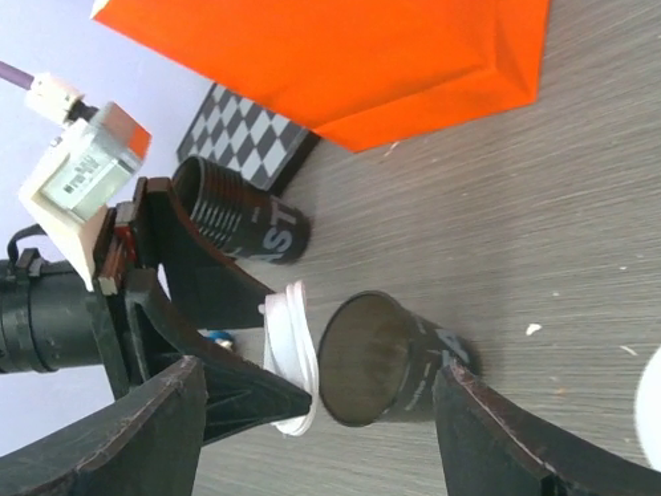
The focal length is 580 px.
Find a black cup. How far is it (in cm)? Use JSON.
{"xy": [385, 350], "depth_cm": 42.6}
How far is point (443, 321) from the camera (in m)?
0.444
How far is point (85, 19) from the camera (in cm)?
83.6
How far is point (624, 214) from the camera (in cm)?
35.2
